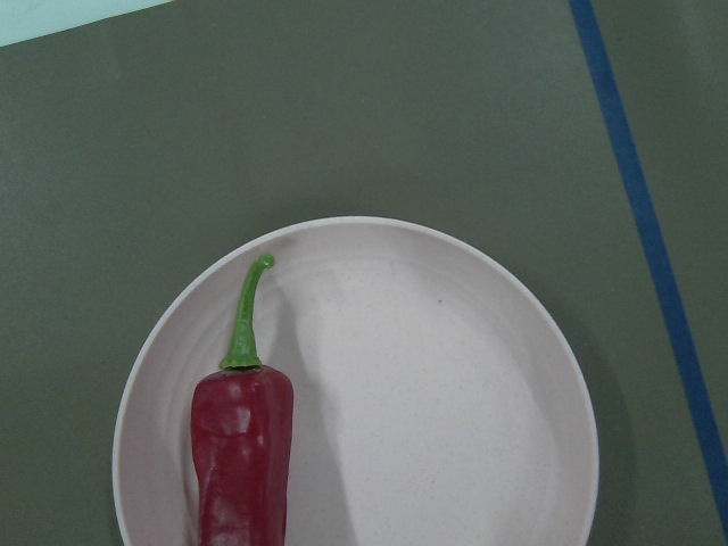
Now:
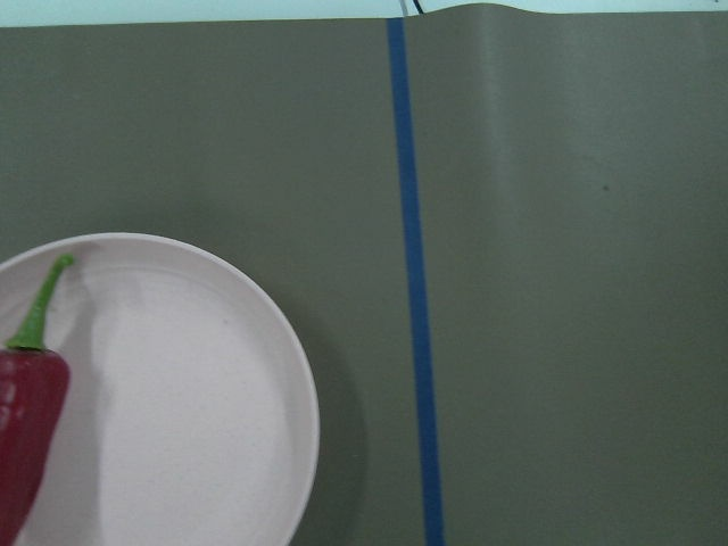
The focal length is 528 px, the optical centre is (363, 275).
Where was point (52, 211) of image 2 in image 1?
[222, 212]
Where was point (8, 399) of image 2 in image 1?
[244, 428]
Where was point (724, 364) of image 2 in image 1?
out of view
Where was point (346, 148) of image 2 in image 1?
[530, 72]
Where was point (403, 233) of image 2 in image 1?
[619, 159]
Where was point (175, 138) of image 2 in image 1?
[334, 103]
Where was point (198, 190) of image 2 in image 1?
[373, 157]
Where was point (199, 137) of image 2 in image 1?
[360, 96]
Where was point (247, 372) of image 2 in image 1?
[477, 352]
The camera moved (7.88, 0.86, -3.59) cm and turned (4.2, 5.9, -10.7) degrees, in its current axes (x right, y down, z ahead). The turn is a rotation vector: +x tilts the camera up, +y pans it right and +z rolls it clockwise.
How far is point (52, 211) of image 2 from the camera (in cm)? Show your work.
In image 1: (222, 212)
Lens distortion: small
Without the rotation = (222, 212) rotated by (-4.2, -5.9, 10.7) degrees = (175, 219)
Disparity in x = 175 - 52 = 123 px
Pixels from centre = 175 - 363 = -188 px
Depth = (focal length * move right - pixels from centre * move ahead) / disparity = (528 * 7.88 - (-188) * (-3.59)) / 123 = (4160.64 - 674.92) / 123 = 3485.72 / 123 = 28.3 cm
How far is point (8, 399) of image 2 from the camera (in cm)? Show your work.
In image 1: (244, 428)
Lens distortion: small
Without the rotation = (244, 428) rotated by (-4.2, -5.9, 10.7) degrees = (150, 445)
Disparity in x = 150 - 8 = 142 px
Pixels from centre = 150 - 363 = -213 px
Depth = (focal length * move right - pixels from centre * move ahead) / disparity = (528 * 7.88 - (-213) * (-3.59)) / 142 = (4160.64 - 764.67) / 142 = 3395.97 / 142 = 23.9 cm
